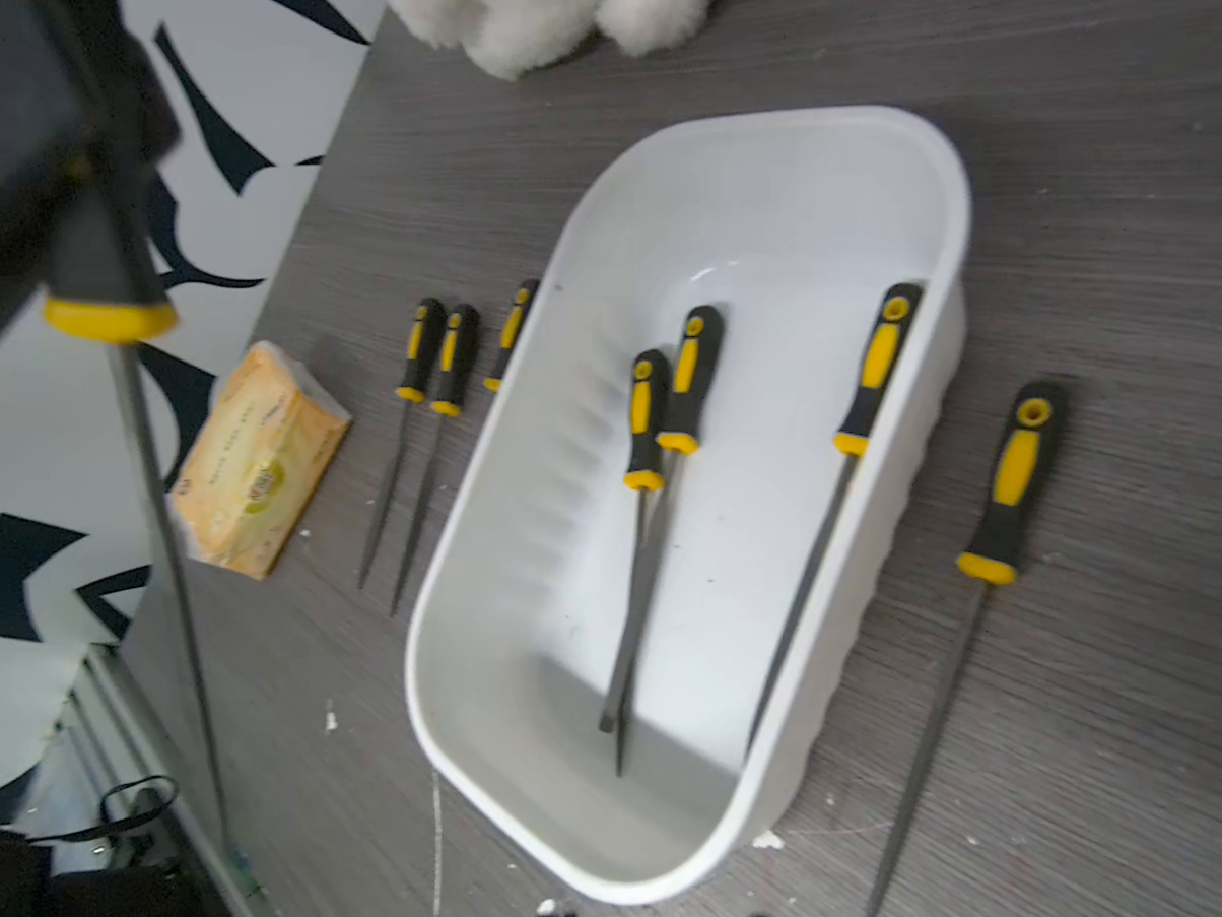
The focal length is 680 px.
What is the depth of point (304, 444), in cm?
45.4
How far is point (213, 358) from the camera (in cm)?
63.6
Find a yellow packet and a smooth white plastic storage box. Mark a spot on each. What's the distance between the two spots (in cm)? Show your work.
Yellow packet: at (276, 422), depth: about 44.3 cm
Smooth white plastic storage box: at (770, 215), depth: about 27.0 cm
Gap across the image: about 29.6 cm
Depth gap = 44.3 - 27.0 = 17.3 cm
Distance = sqrt(gap across the image^2 + depth gap^2) = sqrt(29.6^2 + 17.3^2) = 34.3 cm
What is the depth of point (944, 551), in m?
0.233
